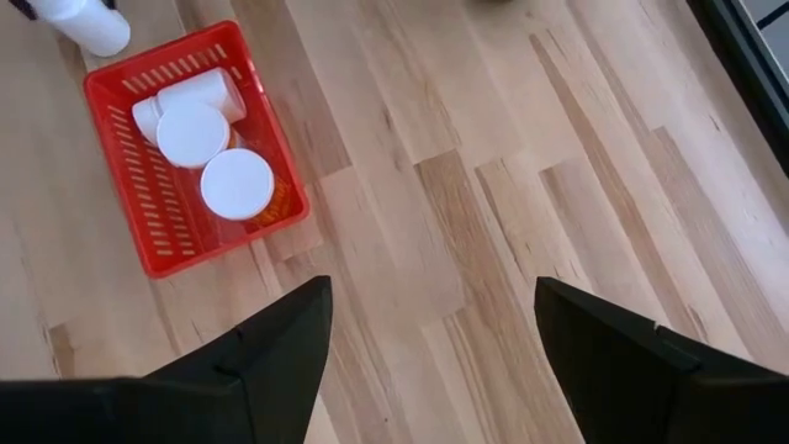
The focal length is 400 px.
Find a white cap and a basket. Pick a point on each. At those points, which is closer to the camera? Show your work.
White cap: at (237, 183), depth ≈ 25.0 cm
Basket: at (181, 234), depth ≈ 30.0 cm
Compare the depths: 25.0 < 30.0
Answer: white cap
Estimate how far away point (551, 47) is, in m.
0.336
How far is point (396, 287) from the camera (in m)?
0.310
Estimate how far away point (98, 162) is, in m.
0.324
